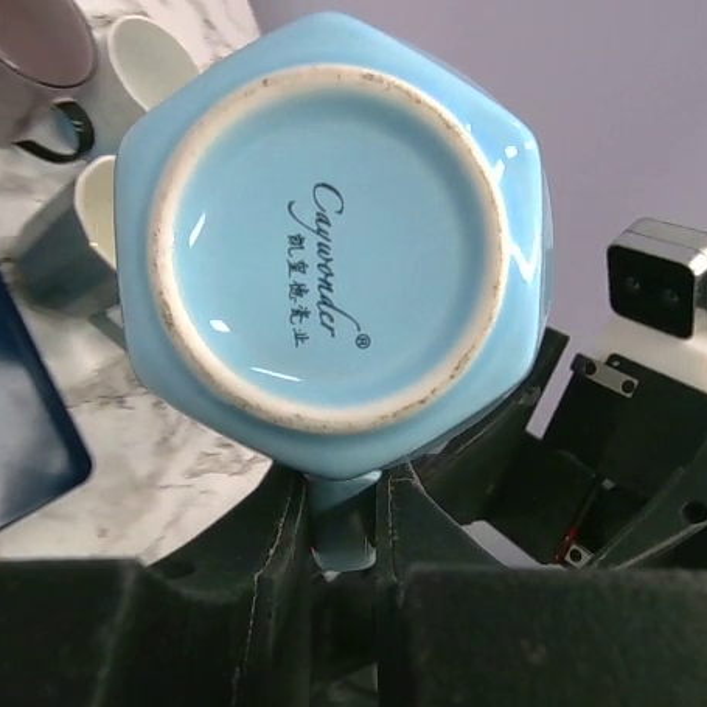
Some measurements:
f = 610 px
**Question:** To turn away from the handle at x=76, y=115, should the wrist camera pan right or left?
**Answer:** Right.

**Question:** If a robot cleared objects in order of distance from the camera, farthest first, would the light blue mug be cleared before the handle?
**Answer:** No.

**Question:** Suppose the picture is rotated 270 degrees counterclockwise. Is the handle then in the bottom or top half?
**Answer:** Top.

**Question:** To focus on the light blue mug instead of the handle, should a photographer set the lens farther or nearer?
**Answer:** Nearer.

